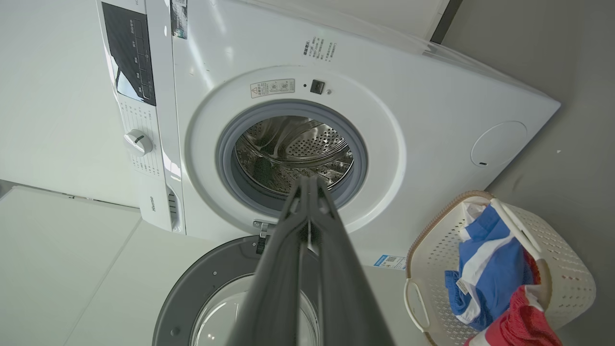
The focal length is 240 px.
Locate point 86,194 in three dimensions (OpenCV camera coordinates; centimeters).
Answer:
(-138.1, 15.0, 146.2)

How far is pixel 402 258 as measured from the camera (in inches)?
29.01

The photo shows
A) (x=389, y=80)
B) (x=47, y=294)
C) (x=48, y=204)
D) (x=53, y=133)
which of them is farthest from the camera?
(x=48, y=204)

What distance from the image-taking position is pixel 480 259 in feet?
1.41

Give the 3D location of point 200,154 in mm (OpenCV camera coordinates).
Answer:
(-229, -36, 518)

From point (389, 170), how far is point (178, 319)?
1.938 feet

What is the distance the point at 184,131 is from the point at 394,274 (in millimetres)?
857

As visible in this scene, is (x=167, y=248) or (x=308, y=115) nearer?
(x=308, y=115)

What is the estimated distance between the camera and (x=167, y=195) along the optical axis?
587mm

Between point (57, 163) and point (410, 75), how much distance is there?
71.84 inches

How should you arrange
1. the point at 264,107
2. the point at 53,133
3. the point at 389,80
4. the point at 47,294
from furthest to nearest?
the point at 53,133 → the point at 47,294 → the point at 264,107 → the point at 389,80

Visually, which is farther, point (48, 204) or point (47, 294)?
point (48, 204)

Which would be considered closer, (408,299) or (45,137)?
(408,299)

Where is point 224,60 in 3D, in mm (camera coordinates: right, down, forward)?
(-129, -178, 380)

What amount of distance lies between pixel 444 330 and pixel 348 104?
512 mm

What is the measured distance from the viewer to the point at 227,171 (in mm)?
551

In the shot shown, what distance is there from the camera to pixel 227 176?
0.56 meters

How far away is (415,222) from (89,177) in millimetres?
1726

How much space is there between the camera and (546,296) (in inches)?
11.57

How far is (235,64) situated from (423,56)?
0.987ft

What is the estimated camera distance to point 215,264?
58.8 cm

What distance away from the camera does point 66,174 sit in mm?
1354

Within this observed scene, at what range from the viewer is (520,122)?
1.465 ft
